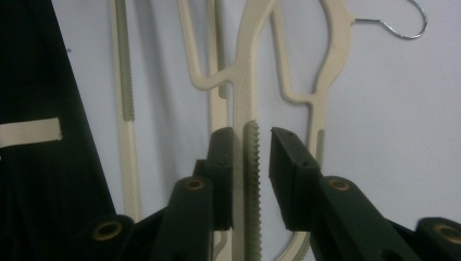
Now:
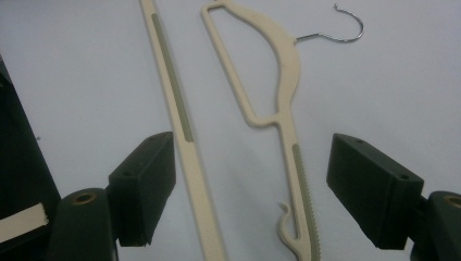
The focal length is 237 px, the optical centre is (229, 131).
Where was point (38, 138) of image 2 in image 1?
[69, 50]
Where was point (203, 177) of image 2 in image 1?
hidden
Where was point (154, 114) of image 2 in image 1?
[192, 59]
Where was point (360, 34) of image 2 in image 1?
[419, 34]
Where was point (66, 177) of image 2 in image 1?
[94, 99]
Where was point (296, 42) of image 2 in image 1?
[353, 23]
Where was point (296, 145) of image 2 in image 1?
[322, 130]
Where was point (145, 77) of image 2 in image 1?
[189, 15]
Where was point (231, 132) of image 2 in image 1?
[264, 99]
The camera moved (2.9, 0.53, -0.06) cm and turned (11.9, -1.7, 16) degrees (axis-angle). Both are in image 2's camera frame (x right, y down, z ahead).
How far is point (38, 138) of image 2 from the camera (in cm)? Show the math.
In image 1: (69, 50)
Lens distortion: small
With the camera's turn undone = (69, 50) rotated by (-11.9, 1.7, -16) degrees = (75, 146)
Parallax in x = 75 - 38 = 37 px
Pixels from centre = 75 - 229 = -154 px
Depth = (focal length * move right - pixels from centre * move ahead) / parallax = (237 * 2.9 - (-154) * (-0.06)) / 37 = (687.3 - 9.24) / 37 = 678.06 / 37 = 18.3 cm
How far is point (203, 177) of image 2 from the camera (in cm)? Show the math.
In image 1: hidden, so can't triangulate
Depth by eye ≈ 17.2 cm
